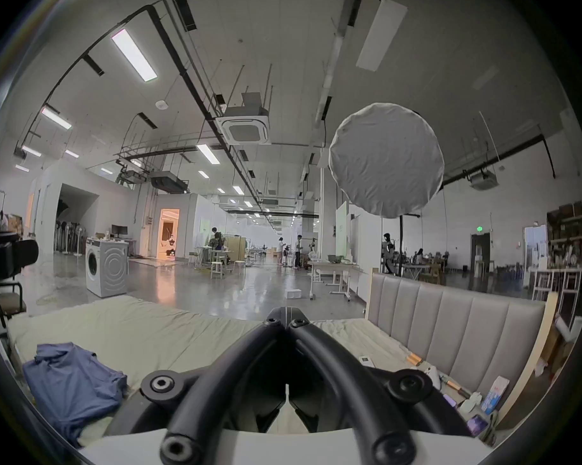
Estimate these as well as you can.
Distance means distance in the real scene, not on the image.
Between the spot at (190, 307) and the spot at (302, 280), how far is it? 3.67 m
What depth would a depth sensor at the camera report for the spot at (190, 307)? 2.31 m
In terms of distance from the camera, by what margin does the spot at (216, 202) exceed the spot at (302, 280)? 2.69 m
